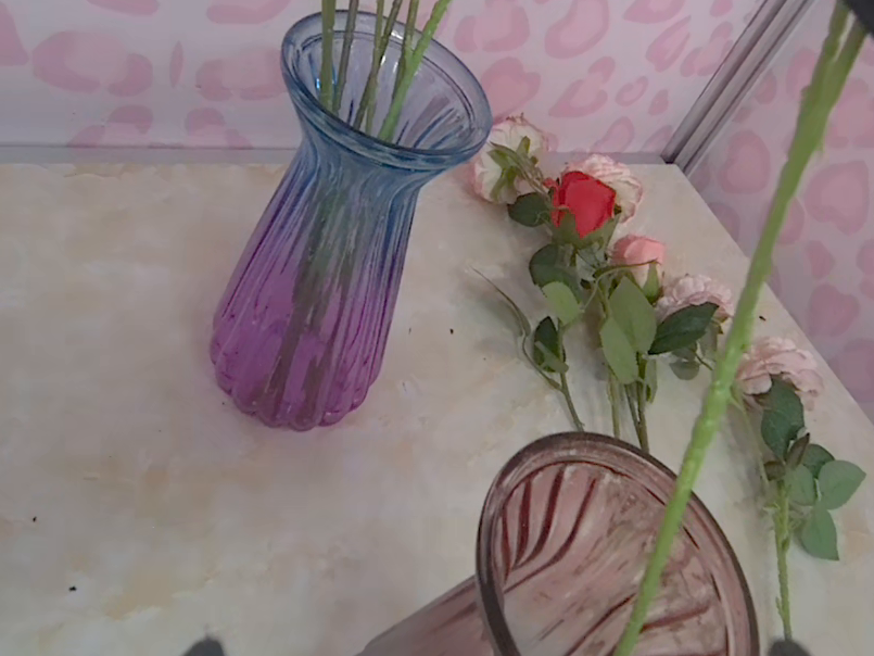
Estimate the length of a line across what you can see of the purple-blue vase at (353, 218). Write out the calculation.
Actual span: about 22.6 cm
Edges: (301, 430), (400, 29)
Span in pixels = sqrt((400 - 301)^2 + (430 - 29)^2) = 413 px
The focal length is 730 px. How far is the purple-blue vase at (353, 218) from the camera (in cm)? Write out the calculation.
Distance from the camera = focal length * actual span / span in pixels = 730 * 22.6 / 413 = 39.9 cm
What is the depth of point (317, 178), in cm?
35.9
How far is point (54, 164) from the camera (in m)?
0.510
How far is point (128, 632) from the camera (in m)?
0.351
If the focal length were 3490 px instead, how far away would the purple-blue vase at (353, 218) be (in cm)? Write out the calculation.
Distance from the camera = focal length * actual span / span in pixels = 3490 * 22.6 / 413 = 191.0 cm
